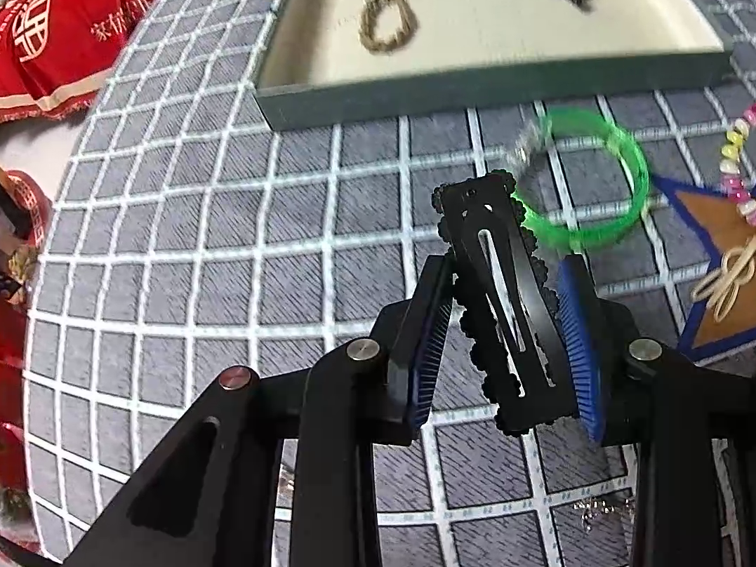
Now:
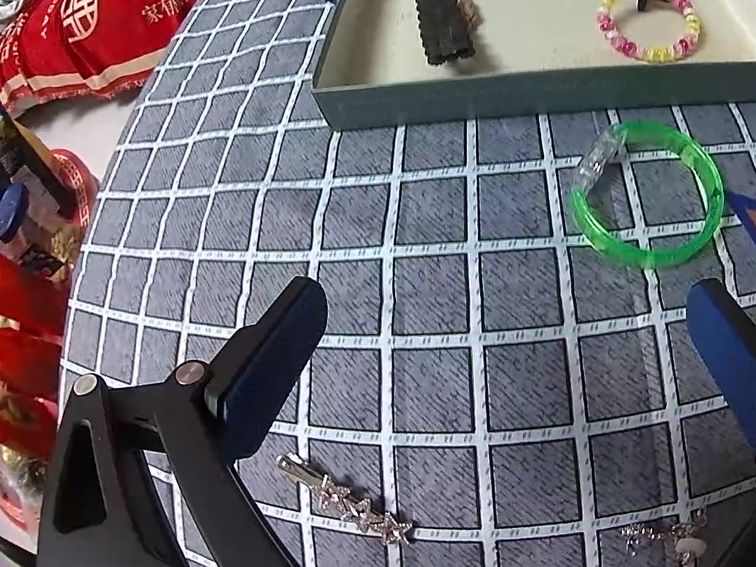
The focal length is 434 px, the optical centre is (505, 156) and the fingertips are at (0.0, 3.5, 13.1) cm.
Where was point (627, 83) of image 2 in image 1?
[552, 76]
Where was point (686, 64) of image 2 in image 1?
[609, 56]
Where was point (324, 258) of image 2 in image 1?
[268, 253]
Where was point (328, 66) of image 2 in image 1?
[269, 72]
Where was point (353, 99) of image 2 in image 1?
[293, 101]
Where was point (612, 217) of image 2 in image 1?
[541, 202]
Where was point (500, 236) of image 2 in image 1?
[432, 223]
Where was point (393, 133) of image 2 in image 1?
[330, 132]
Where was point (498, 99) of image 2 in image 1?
[428, 96]
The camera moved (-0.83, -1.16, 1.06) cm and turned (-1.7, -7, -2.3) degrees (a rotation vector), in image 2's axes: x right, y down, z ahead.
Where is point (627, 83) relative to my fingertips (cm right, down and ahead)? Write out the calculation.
Same point in image 1: (552, 76)
Lens distortion: too large to triangulate
Estimated depth: about 22.1 cm
Right of the camera: about 6.5 cm
Down from the camera: about -3.9 cm
From the fingertips = (right, down, depth) - fingertips = (6.5, -3.9, 22.1) - (0.0, 3.5, 13.1) = (6.5, -7.4, 9.0) cm
Between the fingers? no
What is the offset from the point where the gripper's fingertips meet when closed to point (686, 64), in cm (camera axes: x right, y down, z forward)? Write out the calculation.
Same point in image 1: (609, 56)
Lens distortion: too large to triangulate
Estimated depth: about 21.1 cm
Right of the camera: about 9.6 cm
Down from the camera: about -4.8 cm
From the fingertips = (right, down, depth) - fingertips = (9.6, -4.8, 21.1) - (0.0, 3.5, 13.1) = (9.6, -8.3, 8.0) cm
Between the fingers? no
